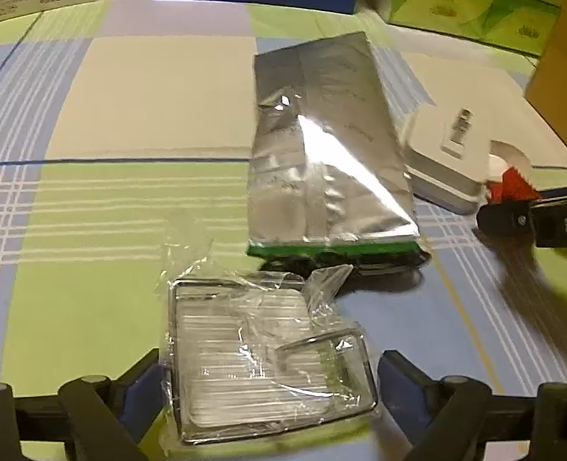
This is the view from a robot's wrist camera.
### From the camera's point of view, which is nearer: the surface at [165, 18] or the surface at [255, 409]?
The surface at [255, 409] is closer.

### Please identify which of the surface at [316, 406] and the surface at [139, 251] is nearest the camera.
The surface at [316, 406] is the nearer one.

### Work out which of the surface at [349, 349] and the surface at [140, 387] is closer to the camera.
I'd say the surface at [140, 387].

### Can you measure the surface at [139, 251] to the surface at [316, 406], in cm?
Roughly 11.6 cm in a straight line.

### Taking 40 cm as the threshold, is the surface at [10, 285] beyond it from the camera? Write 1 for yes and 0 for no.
0

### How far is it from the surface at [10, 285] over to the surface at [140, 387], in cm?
Straight line: 11.2 cm.

